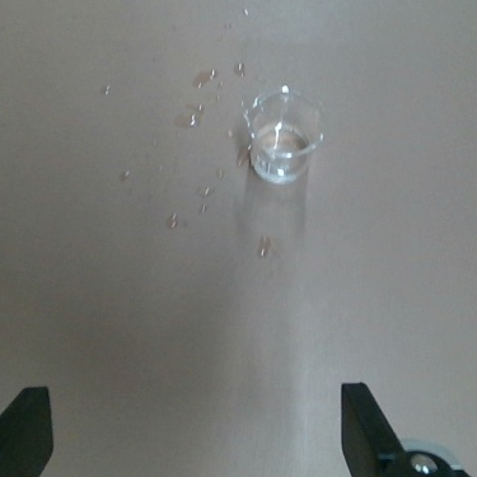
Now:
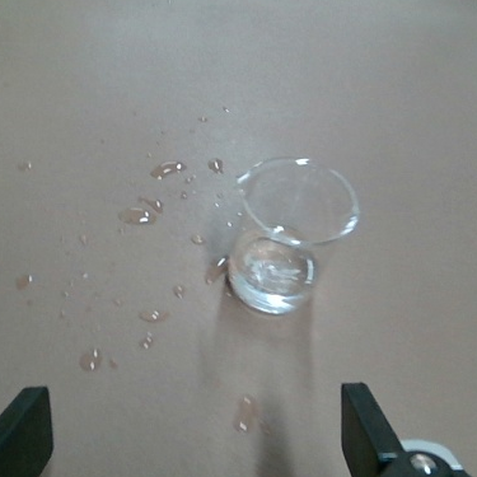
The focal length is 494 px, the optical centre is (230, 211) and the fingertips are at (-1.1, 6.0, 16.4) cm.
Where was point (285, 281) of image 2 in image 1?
[288, 161]
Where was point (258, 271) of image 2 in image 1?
[271, 153]
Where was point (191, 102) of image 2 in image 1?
[218, 9]
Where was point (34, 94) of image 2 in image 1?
[98, 21]
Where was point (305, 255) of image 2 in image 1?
[304, 139]
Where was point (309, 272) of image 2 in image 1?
[306, 151]
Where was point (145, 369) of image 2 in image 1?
[204, 224]
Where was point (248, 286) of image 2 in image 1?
[264, 167]
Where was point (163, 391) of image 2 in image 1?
[215, 236]
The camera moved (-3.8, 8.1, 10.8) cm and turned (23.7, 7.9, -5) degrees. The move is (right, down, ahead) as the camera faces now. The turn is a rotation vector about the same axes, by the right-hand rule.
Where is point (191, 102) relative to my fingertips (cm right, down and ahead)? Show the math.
Same point in image 1: (218, 9)
Lens distortion: small
Without the rotation = (218, 9) rotated by (-23.7, -7.9, 5) degrees = (160, 220)
Parallax in y = 220 - 102 = 118 px
Pixels from centre = 220 - 211 = 9 px
Depth = (focal length * move down - pixels from centre * move ahead) / parallax = (494 * 8.1 - 9 * 10.8) / 118 = (4001.4 - 97.2) / 118 = 3904.2 / 118 = 33.1 cm
Right of the camera = (x - centre x) * depth / focal length = (191 - 230) * 33.1 / 494 = -2.6 cm
Down from the camera = (y - centre y) * depth / focal length = (102 - 211) * 33.1 / 494 = -7.3 cm
From the fingertips = (right, down, depth) - fingertips = (-2.6, -7.3, 33.1) - (-1.1, 6.0, 16.4) = (-1.5, -13.3, 16.7) cm
Between the fingers? no
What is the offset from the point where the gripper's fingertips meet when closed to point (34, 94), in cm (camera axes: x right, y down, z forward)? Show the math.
Same point in image 1: (98, 21)
Lens distortion: small
Without the rotation = (98, 21) rotated by (-23.7, -7.9, 5) degrees = (42, 217)
Parallax in y = 217 - 94 = 123 px
Pixels from centre = 217 - 211 = 6 px
Depth = (focal length * move down - pixels from centre * move ahead) / parallax = (494 * 8.1 - 6 * 10.8) / 123 = (4001.4 - 64.8) / 123 = 3936.6 / 123 = 32.0 cm
Right of the camera = (x - centre x) * depth / focal length = (34 - 230) * 32.0 / 494 = -12.7 cm
Down from the camera = (y - centre y) * depth / focal length = (94 - 211) * 32.0 / 494 = -7.6 cm
From the fingertips = (right, down, depth) - fingertips = (-12.7, -7.6, 32.0) - (-1.1, 6.0, 16.4) = (-11.6, -13.6, 15.6) cm
Between the fingers? no
